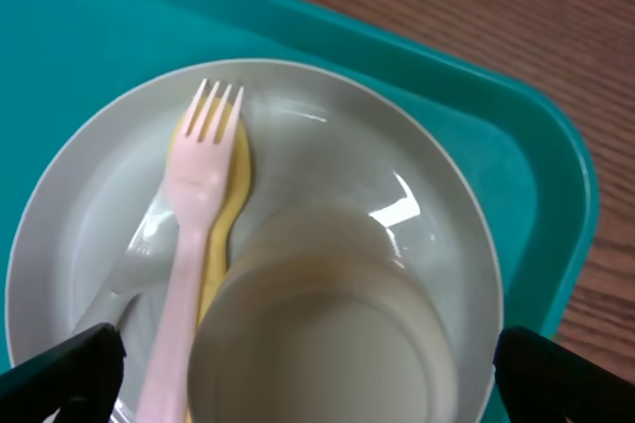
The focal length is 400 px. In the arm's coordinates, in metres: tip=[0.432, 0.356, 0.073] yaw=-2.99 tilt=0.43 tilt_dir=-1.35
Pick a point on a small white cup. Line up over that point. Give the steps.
Small white cup: pixel (331, 293)
Where the gripper would land: (307, 346)
Offset right in the picture: about 0.005 m
Offset up in the picture: about 0.017 m
Picture right, in the arm's axes = (cos(yaw), sin(yaw)) = (cos(-2.99), sin(-2.99)) = (-0.989, -0.151)
Picture up, in the arm's axes = (-sin(yaw), cos(yaw)) = (0.151, -0.989)
Move = offset right * picture right + offset up * picture up = 0.005 * (-0.989, -0.151) + 0.017 * (0.151, -0.989) = (-0.002, -0.018) m
New position = tip + move = (0.432, 0.356) + (-0.002, -0.018) = (0.430, 0.338) m
Length of the move = sqrt((-0.002)^2 + (-0.018)^2) = 0.018 m
Lined up before moving (within 0.02 m)? 0.018 < 0.02, so yes
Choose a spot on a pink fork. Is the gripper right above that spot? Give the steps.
Pink fork: pixel (195, 214)
Where the gripper would land: (307, 346)
Offset right in the picture: about -0.045 m
Offset up in the picture: about 0.029 m
Picture right, in the arm's axes = (cos(yaw), sin(yaw)) = (cos(-2.99), sin(-2.99)) = (-0.989, -0.151)
Picture up, in the arm's axes = (-sin(yaw), cos(yaw)) = (0.151, -0.989)
Move = offset right * picture right + offset up * picture up = -0.045 * (-0.989, -0.151) + 0.029 * (0.151, -0.989) = (0.049, -0.022) m
New position = tip + move = (0.432, 0.356) + (0.049, -0.022) = (0.481, 0.334) m
Length of the move = sqrt(0.049^2 + (-0.022)^2) = 0.054 m
Lined up (within 0.02 m)? 0.054 >= 0.02, so no
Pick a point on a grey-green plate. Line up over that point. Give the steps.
Grey-green plate: pixel (85, 202)
Where the gripper would land: (307, 346)
Offset right in the picture: about -0.094 m
Offset up in the picture: about 0.034 m
Picture right, in the arm's axes = (cos(yaw), sin(yaw)) = (cos(-2.99), sin(-2.99)) = (-0.989, -0.151)
Picture up, in the arm's axes = (-sin(yaw), cos(yaw)) = (0.151, -0.989)
Move = offset right * picture right + offset up * picture up = -0.094 * (-0.989, -0.151) + 0.034 * (0.151, -0.989) = (0.098, -0.019) m
New position = tip + move = (0.432, 0.356) + (0.098, -0.019) = (0.530, 0.337) m
Length of the move = sqrt(0.098^2 + (-0.019)^2) = 0.100 m
Lined up before moving (within 0.02 m)? 0.100 >= 0.02, so no
